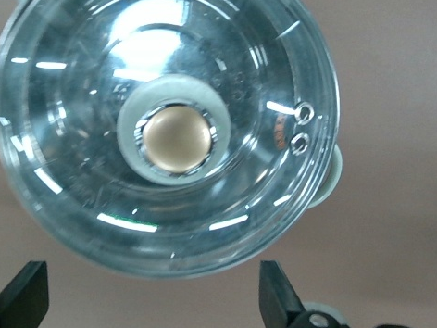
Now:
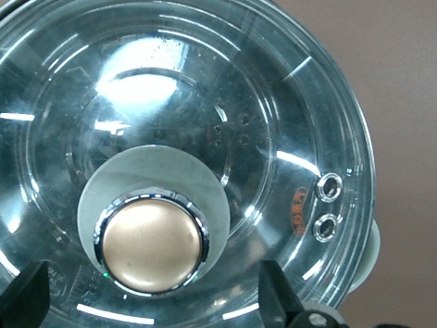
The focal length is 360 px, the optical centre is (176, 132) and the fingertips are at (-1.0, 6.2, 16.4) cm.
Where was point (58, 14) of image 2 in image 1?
out of view
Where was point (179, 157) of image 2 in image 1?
[194, 83]
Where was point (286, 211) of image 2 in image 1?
[271, 131]
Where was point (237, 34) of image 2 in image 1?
out of view
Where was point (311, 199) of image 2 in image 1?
[290, 127]
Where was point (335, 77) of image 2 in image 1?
[313, 31]
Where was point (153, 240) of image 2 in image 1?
[178, 135]
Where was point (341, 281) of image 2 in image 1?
[309, 188]
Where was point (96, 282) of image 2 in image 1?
[117, 195]
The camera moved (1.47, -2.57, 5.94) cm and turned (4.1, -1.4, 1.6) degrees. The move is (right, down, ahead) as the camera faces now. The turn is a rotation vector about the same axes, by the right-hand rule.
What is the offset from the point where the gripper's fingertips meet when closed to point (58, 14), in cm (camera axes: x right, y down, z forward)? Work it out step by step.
Match in image 1: out of view, so can't triangulate
Estimated depth ≈ 18.7 cm
Right of the camera = (x - centre x) × depth / focal length = (58 - 176) × 18.7 / 360 = -6.1 cm
Down from the camera = (y - centre y) × depth / focal length = (14 - 132) × 18.7 / 360 = -6.1 cm
Offset = (right, down, depth) - fingertips = (-6.1, -6.1, 18.7) - (-1.0, 6.2, 16.4) = (-5.1, -12.3, 2.3) cm
Between the fingers? no
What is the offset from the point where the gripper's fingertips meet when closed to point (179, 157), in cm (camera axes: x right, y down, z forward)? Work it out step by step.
Match in image 1: (194, 83)
Lens distortion: small
Corrected for the turn = (194, 83) rotated by (-4.1, 1.4, -1.6) degrees = (202, 108)
Parallax in y = 108 - 157 = -49 px
Pixels from centre = 108 - 132 = -24 px
Depth = (focal length × move down - pixels from centre × move ahead) / parallax = (360 × (-2.57) - (-24) × 5.94) / (-49) = (-925.2 - (-142.56)) / (-49) = -782.64 / (-49) = 16.0 cm
Right of the camera = (x - centre x) × depth / focal length = (179 - 176) × 16.0 / 360 = 0.1 cm
Down from the camera = (y - centre y) × depth / focal length = (157 - 132) × 16.0 / 360 = 1.1 cm
Offset = (right, down, depth) - fingertips = (0.1, 1.1, 16.0) - (-1.0, 6.2, 16.4) = (1.1, -5.1, -0.4) cm
Between the fingers? no
